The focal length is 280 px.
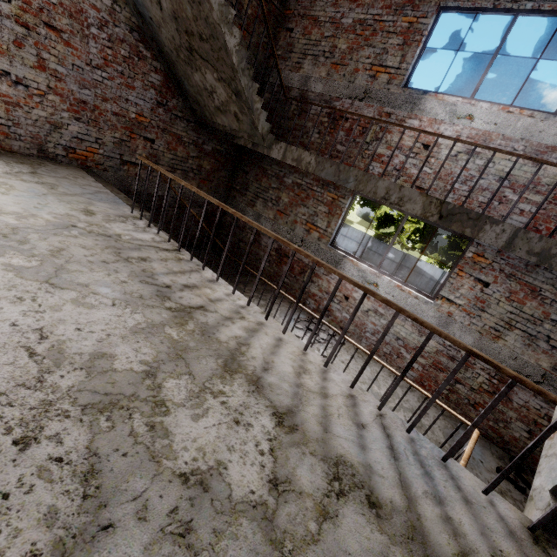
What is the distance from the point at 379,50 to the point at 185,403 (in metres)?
7.29

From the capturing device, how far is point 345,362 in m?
5.87

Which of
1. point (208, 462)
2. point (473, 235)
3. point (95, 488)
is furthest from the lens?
point (473, 235)

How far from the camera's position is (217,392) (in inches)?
70.7

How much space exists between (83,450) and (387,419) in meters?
1.98

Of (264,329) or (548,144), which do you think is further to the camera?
(548,144)

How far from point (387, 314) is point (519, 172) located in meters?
3.37

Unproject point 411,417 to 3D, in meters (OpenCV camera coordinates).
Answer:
(2.18, 2.28, 4.58)

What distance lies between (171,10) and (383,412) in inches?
241

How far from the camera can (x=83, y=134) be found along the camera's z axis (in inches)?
205

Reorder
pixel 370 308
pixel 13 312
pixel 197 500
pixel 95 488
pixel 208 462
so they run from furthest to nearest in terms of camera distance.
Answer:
pixel 370 308 > pixel 13 312 > pixel 208 462 > pixel 197 500 > pixel 95 488

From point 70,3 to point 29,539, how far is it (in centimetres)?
654

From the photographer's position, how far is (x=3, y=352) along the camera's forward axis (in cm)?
152

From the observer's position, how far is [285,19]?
692 cm

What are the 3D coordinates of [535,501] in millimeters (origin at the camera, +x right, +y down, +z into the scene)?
(1795, 1559, 1944)

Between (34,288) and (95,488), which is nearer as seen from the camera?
(95,488)

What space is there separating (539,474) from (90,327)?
3419 mm

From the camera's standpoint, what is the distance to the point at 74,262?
2.50 metres

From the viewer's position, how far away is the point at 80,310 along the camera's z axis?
200cm

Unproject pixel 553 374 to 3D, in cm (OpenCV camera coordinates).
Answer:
(458, 161, 465)

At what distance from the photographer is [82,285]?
2.26 metres

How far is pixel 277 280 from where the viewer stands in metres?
7.81

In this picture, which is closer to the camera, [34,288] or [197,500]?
[197,500]
